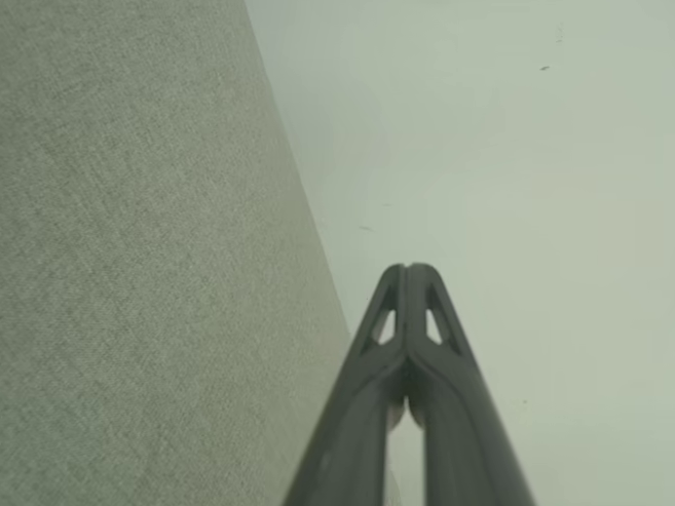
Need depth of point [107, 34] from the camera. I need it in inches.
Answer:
The estimated depth of point [107, 34] from the camera is 7.7 inches.
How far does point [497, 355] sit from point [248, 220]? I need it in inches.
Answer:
In the real scene, point [248, 220] and point [497, 355] are separated by 23.0 inches, point to point.
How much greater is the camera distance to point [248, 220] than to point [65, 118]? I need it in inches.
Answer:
The front-to-back separation from point [65, 118] back to point [248, 220] is 4.7 inches.
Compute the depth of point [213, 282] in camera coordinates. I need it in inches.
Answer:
Measured from the camera, point [213, 282] is 10.1 inches away.
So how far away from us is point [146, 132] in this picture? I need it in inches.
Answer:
Looking through the camera, point [146, 132] is about 8.5 inches away.
